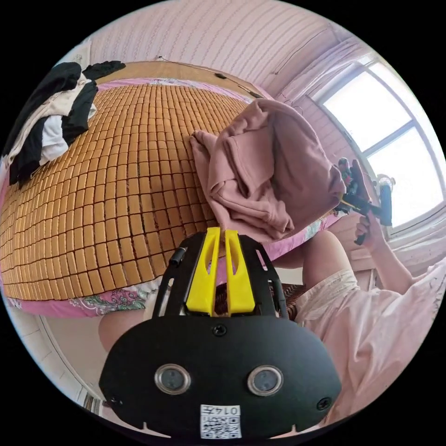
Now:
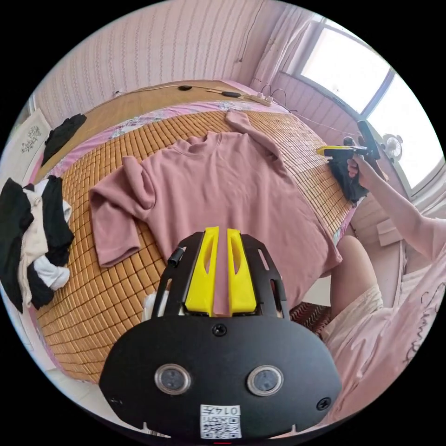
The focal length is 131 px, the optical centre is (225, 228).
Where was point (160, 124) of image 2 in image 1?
[194, 89]
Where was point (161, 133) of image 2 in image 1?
[194, 95]
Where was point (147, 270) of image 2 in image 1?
[149, 166]
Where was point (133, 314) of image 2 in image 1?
[110, 200]
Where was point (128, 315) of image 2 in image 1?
[105, 201]
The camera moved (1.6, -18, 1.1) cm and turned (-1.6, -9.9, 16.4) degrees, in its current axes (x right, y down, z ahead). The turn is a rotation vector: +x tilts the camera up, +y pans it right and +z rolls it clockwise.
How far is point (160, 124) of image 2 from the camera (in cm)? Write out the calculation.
Same point in image 1: (194, 89)
Lens distortion: too large to triangulate
Estimated depth ≈ 42.4 cm
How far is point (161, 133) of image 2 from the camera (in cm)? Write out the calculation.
Same point in image 1: (194, 95)
Lens distortion: too large to triangulate
Estimated depth ≈ 40.0 cm
